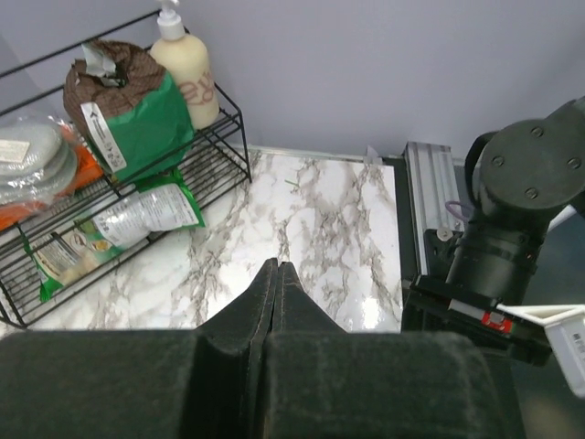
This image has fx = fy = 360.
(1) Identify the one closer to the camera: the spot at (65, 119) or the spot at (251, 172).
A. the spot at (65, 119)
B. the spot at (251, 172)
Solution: A.
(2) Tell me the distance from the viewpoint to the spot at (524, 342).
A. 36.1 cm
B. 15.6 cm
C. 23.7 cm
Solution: C.
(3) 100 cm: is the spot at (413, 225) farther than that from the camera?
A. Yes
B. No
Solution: B.
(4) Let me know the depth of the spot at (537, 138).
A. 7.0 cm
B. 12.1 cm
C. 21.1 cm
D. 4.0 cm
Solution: C.
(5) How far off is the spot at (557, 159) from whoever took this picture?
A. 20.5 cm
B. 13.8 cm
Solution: A.
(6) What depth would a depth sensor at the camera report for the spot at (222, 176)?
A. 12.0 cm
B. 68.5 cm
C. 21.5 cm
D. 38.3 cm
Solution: B.
